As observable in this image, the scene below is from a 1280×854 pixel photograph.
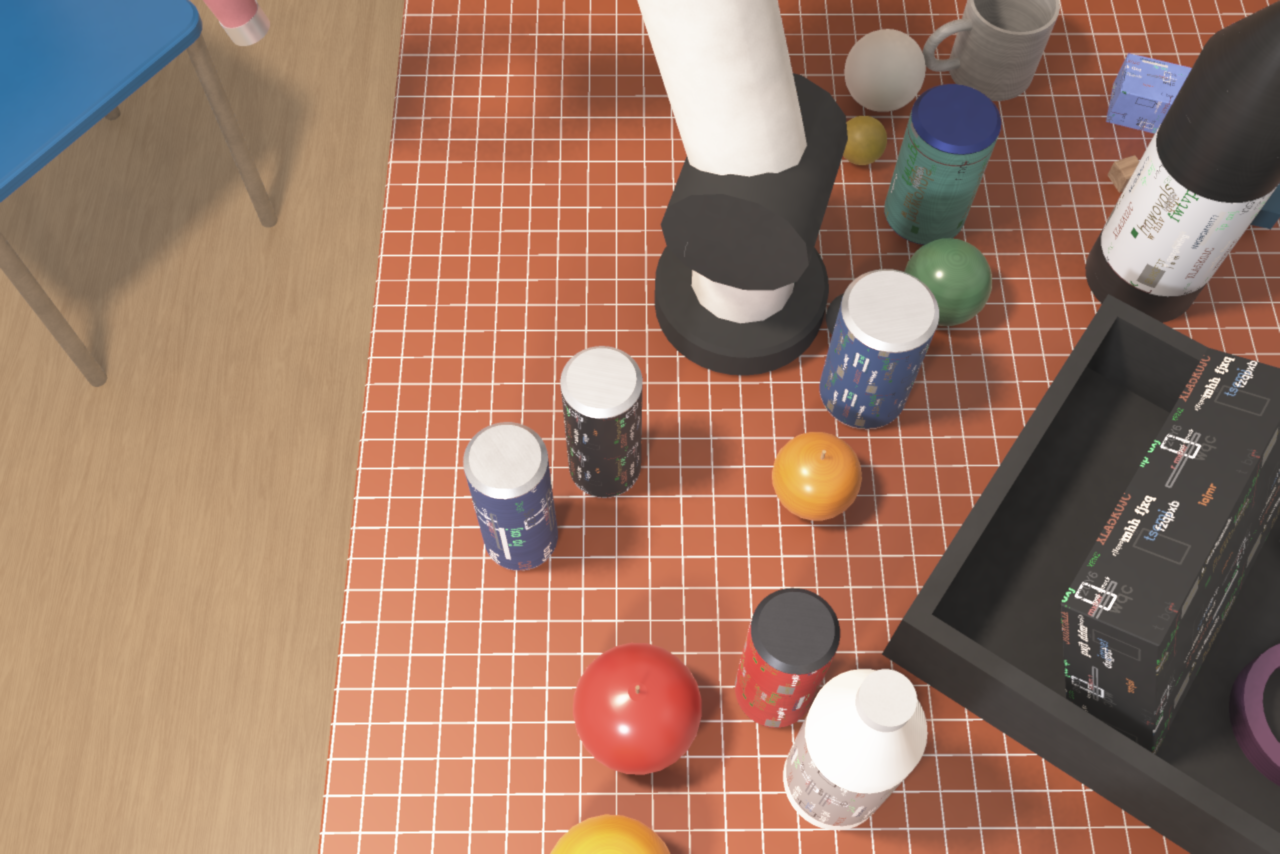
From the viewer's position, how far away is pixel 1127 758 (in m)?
0.776

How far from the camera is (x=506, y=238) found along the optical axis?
103.7 centimetres

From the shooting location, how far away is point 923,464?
947 millimetres

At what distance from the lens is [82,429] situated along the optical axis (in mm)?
1969

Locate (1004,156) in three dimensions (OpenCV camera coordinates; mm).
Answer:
(306, -227, 1078)

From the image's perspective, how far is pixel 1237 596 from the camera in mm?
899

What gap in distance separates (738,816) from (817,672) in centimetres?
14.3

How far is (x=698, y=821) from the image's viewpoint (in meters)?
0.830

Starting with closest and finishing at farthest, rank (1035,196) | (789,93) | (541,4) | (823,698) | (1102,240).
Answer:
(823,698)
(789,93)
(1102,240)
(1035,196)
(541,4)

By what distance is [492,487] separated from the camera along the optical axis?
790mm

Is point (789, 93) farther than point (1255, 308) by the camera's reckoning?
No

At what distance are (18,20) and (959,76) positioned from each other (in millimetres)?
1305

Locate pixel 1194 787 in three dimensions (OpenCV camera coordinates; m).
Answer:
(0.332, 0.216, 0.768)

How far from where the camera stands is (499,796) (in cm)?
83.6

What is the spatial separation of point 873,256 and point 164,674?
124.4cm

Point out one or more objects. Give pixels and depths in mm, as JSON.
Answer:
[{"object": "cube", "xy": [1123, 172], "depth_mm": 1047}, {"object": "bottle", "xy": [854, 747], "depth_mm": 690}]

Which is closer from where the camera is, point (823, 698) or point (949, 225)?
point (823, 698)

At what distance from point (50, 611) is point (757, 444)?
1.307m
